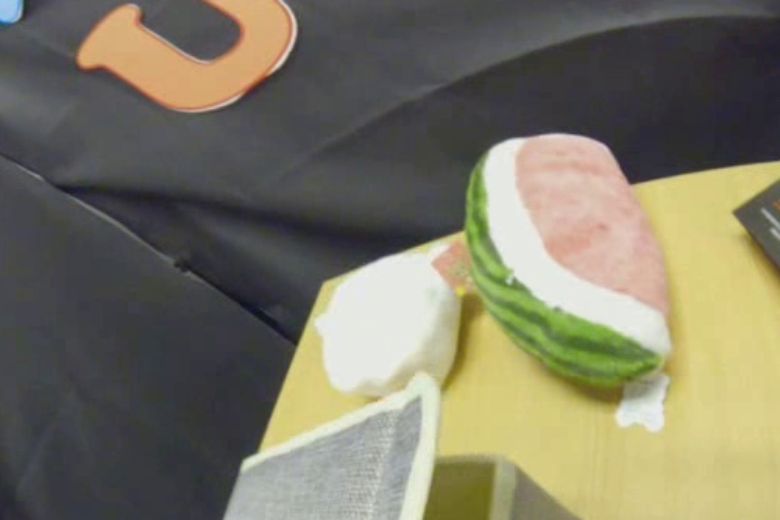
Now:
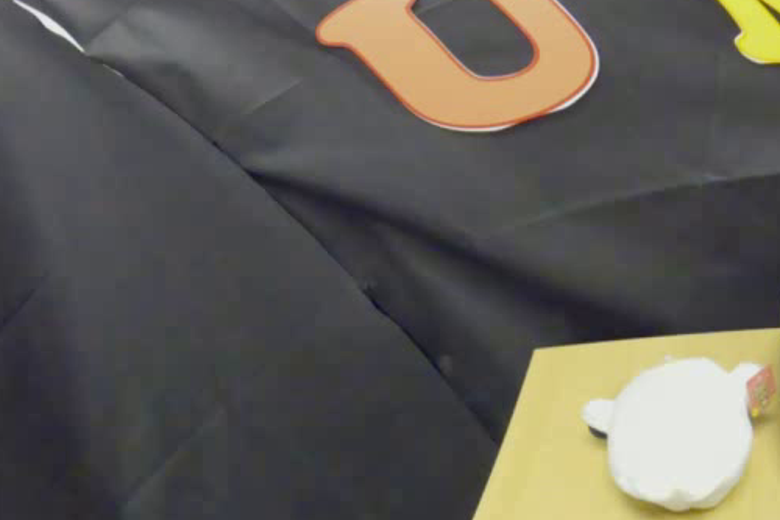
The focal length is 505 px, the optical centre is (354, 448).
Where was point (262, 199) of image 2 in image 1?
[75, 205]
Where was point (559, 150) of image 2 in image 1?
[284, 103]
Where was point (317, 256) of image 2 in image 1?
[131, 243]
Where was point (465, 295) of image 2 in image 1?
[260, 250]
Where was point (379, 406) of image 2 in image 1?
[214, 364]
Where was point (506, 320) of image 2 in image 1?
[314, 263]
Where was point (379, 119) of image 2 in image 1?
[141, 118]
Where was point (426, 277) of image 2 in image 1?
[222, 241]
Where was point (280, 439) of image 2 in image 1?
[127, 407]
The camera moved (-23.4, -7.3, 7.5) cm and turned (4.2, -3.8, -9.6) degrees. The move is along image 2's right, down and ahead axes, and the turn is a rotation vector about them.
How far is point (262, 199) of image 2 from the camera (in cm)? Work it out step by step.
Match in image 1: (75, 205)
Lens distortion: too large to triangulate
Estimated depth ≈ 73.8 cm
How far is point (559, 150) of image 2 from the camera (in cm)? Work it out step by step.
Match in image 1: (284, 103)
Lens distortion: too large to triangulate
Estimated depth ≈ 49.6 cm
